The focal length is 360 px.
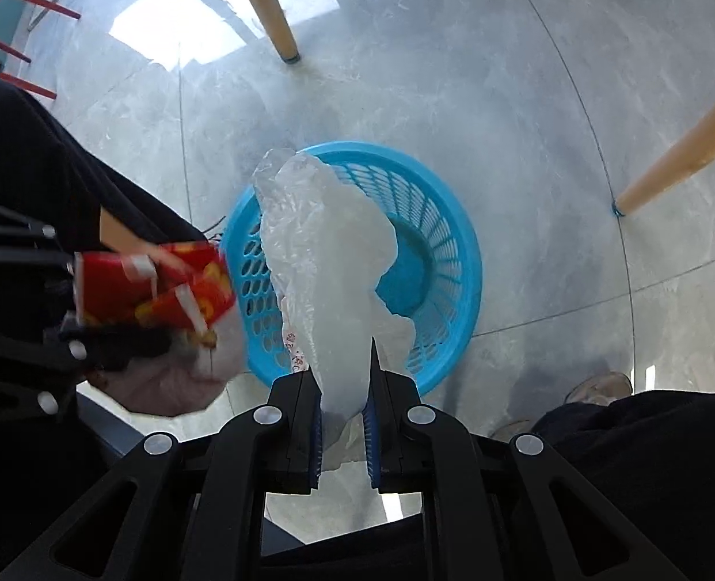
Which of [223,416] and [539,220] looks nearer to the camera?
[539,220]

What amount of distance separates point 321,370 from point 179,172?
718 millimetres

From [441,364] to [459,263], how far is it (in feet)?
0.33

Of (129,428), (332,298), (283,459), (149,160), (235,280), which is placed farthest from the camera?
(149,160)

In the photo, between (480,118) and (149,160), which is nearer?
(480,118)

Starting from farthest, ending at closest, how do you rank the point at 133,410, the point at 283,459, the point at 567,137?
the point at 567,137 → the point at 133,410 → the point at 283,459

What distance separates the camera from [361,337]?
0.10 metres

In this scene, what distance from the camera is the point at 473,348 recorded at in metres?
0.56

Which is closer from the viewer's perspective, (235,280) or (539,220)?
(235,280)

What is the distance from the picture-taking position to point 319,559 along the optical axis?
0.14 m

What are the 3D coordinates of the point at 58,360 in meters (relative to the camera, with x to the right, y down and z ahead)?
(-0.113, 0.030, 0.097)

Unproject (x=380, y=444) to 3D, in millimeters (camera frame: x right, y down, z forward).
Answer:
(6, 36, 77)

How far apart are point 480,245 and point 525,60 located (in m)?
0.36

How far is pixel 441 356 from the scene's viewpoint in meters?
0.34

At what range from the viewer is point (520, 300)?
0.54 metres

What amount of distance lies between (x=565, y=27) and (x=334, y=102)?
50.2 centimetres

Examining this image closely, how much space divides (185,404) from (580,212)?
0.61m

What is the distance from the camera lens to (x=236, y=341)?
165 mm

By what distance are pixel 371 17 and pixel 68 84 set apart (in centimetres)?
103.4

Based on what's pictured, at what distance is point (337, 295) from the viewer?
9.7cm

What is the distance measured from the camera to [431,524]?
0.06 metres

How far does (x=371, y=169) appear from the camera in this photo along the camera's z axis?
36.3 cm

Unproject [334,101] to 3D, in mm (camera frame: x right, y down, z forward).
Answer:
(-40, -341, 574)
